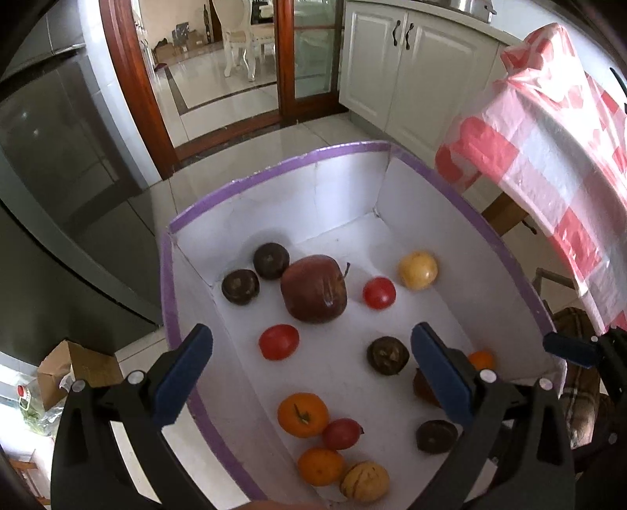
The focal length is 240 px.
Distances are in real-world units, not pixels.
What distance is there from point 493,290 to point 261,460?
251 mm

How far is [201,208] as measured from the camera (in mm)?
182

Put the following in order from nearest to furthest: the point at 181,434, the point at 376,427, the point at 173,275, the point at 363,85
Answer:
the point at 173,275, the point at 376,427, the point at 181,434, the point at 363,85

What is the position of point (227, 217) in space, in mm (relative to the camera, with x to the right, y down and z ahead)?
(-78, -37, 209)

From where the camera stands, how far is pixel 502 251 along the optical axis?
6.56 inches

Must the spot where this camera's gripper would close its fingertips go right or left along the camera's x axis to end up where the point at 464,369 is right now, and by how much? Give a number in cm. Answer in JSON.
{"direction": "right", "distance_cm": 5.4}

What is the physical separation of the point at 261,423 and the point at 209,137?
4.767ft

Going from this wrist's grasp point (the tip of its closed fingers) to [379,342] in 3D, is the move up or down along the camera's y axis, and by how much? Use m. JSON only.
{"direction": "down", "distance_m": 0.048}

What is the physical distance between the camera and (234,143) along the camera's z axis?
46.01 inches

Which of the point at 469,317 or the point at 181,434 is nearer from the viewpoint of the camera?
the point at 469,317

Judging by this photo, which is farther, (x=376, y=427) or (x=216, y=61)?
(x=216, y=61)

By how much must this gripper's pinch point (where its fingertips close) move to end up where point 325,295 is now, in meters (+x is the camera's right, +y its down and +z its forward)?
(0.011, -0.003, 0.076)

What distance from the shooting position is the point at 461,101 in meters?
0.596

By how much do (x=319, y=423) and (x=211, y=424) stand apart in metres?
0.106

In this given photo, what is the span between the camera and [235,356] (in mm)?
221

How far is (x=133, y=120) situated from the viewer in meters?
0.715

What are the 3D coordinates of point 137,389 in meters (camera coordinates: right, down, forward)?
(-0.056, 0.042, 0.053)

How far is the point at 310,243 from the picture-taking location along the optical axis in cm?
29.6

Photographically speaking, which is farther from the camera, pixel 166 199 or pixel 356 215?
pixel 166 199

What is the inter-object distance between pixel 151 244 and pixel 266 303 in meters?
0.821

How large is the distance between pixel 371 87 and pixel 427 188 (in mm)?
1046

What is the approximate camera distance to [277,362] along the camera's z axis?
22.6cm

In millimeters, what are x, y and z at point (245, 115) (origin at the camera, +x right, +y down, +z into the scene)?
(-437, -922, 1320)

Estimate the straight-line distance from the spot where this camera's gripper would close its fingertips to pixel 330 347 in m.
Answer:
0.121

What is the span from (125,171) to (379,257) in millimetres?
1220

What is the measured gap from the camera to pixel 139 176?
93.6 centimetres

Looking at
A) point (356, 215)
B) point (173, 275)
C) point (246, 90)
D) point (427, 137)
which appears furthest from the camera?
point (246, 90)
